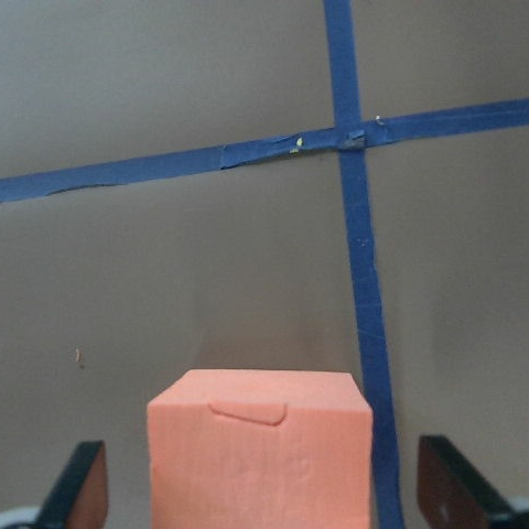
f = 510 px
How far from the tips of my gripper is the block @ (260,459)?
0.026 m
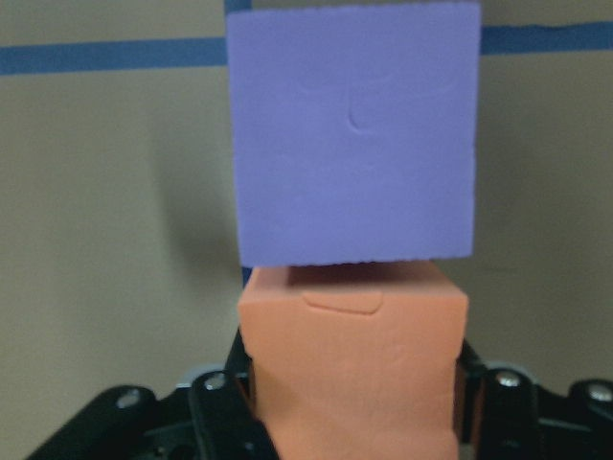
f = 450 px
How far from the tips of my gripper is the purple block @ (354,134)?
0.079 m
